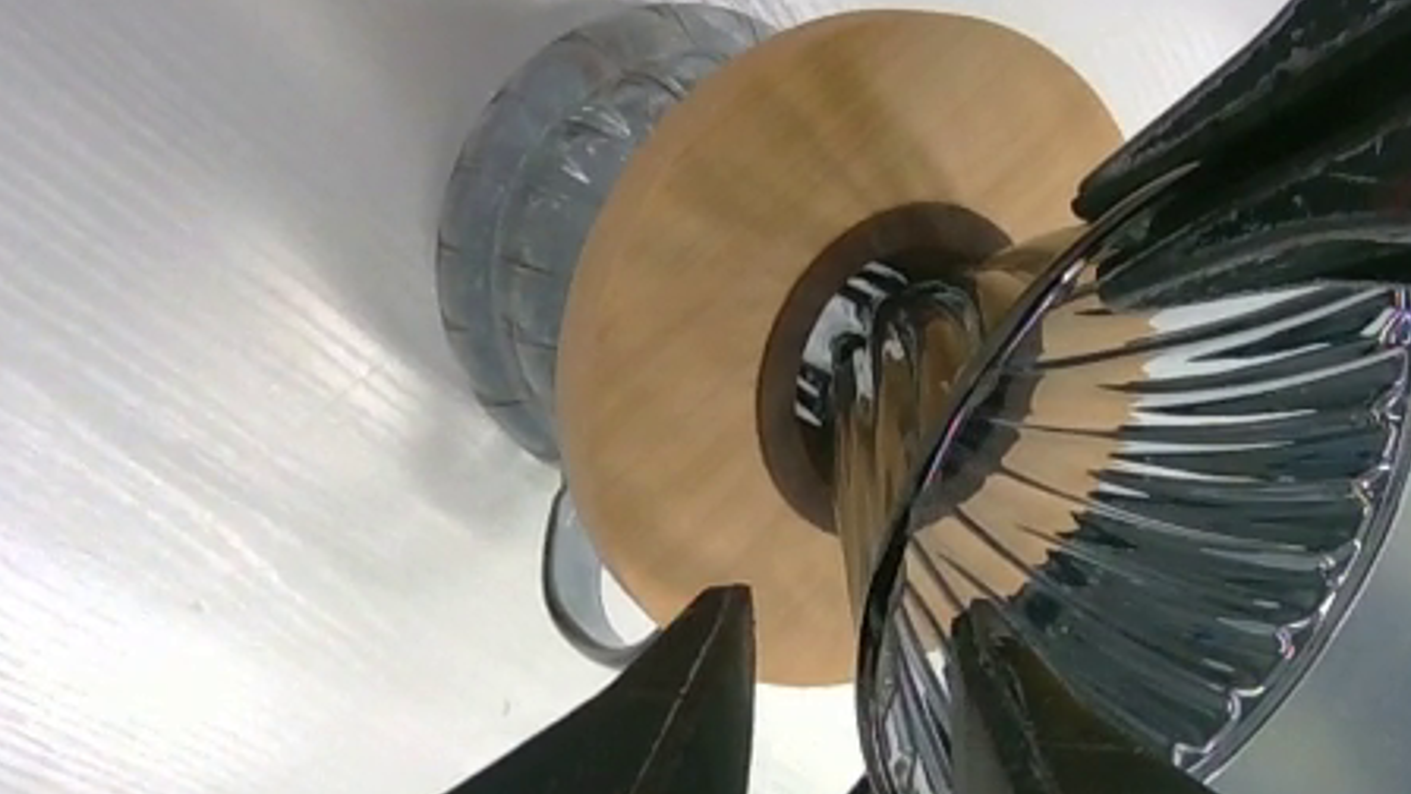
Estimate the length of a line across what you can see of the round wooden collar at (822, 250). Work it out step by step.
Physical span ≈ 10.6 cm
Edge pixels: (642, 607), (941, 16)
Apparent span = sqrt((941 - 642)^2 + (607 - 16)^2) = 662 px
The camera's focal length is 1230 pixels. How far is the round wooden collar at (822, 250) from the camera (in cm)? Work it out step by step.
Depth = focal length * physical span / apparent span = 1230 * 10.6 / 662 = 19.7 cm
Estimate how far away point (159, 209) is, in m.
0.235
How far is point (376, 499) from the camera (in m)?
0.279
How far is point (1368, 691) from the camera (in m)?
0.568
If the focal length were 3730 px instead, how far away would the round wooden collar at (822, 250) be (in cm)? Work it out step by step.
Depth = focal length * physical span / apparent span = 3730 * 10.6 / 662 = 59.7 cm
